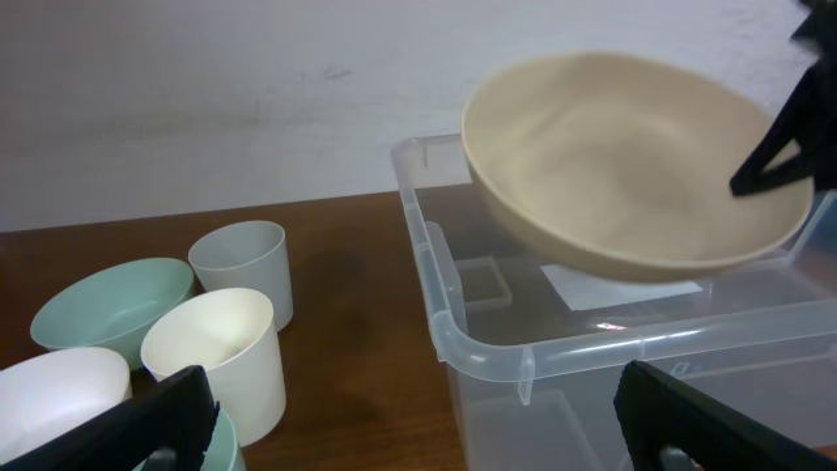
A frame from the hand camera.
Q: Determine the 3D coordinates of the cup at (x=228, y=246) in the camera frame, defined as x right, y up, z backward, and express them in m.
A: (-0.167, -0.009, -0.368)
